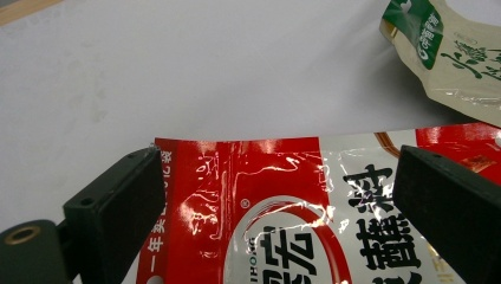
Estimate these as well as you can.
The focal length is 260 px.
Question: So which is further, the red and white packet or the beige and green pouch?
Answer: The beige and green pouch

